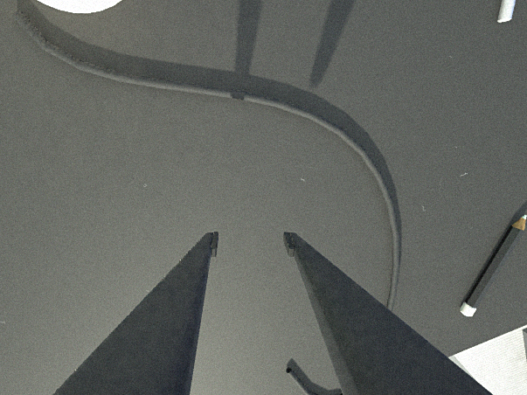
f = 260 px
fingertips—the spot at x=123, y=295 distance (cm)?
11.0 cm.

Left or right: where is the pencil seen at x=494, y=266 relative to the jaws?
Right.

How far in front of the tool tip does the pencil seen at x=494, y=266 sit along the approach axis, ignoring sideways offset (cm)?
3.5 cm.

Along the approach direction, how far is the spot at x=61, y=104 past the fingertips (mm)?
28 mm.

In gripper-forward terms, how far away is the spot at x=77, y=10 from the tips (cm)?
2.4 cm.

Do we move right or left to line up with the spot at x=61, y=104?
Left.

